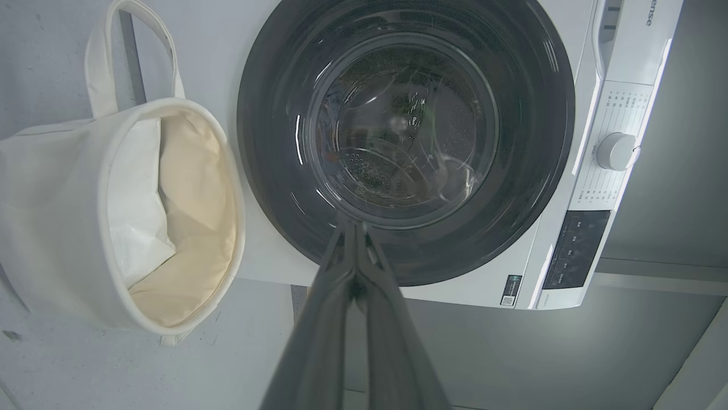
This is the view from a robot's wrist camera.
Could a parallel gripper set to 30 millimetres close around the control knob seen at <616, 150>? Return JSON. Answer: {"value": false}
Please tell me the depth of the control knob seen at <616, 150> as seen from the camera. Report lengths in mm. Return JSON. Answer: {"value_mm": 425}
